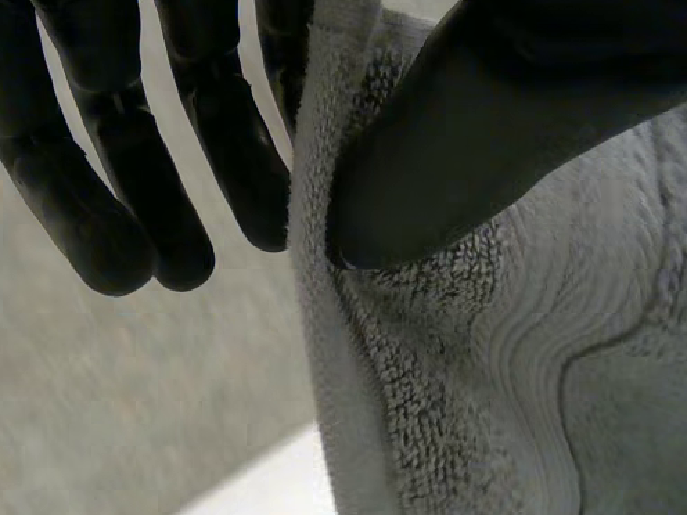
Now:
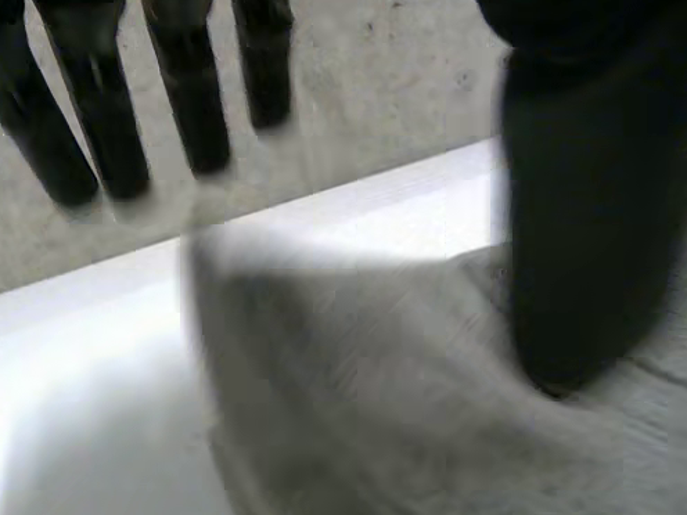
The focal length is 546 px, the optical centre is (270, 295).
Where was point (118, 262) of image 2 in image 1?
[254, 479]
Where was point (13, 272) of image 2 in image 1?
[180, 500]
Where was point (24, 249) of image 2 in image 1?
[184, 482]
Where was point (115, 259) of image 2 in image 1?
[250, 473]
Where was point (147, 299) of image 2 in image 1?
out of view
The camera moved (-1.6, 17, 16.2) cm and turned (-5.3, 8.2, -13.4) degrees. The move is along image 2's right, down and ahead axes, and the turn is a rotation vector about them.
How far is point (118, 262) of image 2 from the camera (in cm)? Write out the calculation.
Same point in image 1: (254, 479)
Lens distortion: small
With the camera's turn undone = (254, 479) rotated by (5.3, -8.2, 13.4) degrees = (141, 410)
Disparity in y = 410 - 262 = 148 px
Pixels from centre = 410 - 295 = 115 px
Depth = (focal length × move down - pixels from centre × move ahead) / disparity = (546 × 17 - 115 × 16.2) / 148 = (9282 - 1863) / 148 = 7419 / 148 = 50.1 cm
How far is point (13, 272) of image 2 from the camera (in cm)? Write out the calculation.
Same point in image 1: (180, 500)
Lens distortion: small
With the camera's turn undone = (180, 500) rotated by (5.3, -8.2, 13.4) degrees = (61, 416)
Disparity in y = 416 - 272 = 144 px
Pixels from centre = 416 - 295 = 121 px
Depth = (focal length × move down - pixels from centre × move ahead) / disparity = (546 × 17 - 121 × 16.2) / 144 = (9282 - 1960.2) / 144 = 7321.8 / 144 = 50.8 cm
